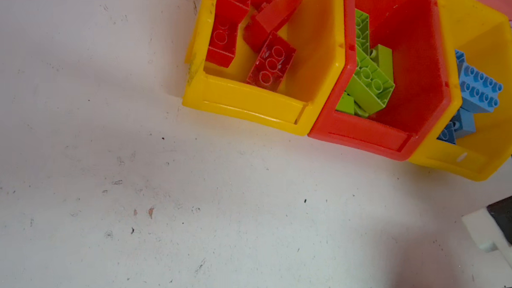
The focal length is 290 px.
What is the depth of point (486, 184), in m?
0.384
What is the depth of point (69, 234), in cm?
21.5
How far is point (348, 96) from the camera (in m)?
0.288
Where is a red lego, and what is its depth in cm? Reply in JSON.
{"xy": [275, 56], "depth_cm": 28.2}
